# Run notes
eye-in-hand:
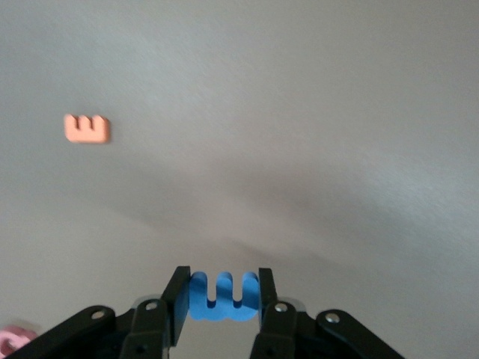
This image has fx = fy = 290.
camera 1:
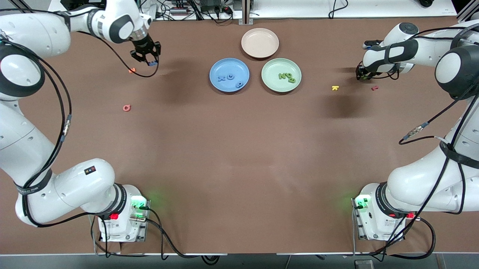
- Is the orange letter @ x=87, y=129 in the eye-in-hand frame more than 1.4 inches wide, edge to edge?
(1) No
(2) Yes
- (1)
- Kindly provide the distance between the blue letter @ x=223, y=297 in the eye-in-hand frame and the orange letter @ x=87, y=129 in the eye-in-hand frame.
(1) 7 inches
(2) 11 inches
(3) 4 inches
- (1)
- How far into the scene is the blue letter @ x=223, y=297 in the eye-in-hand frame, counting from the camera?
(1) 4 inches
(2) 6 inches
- (2)
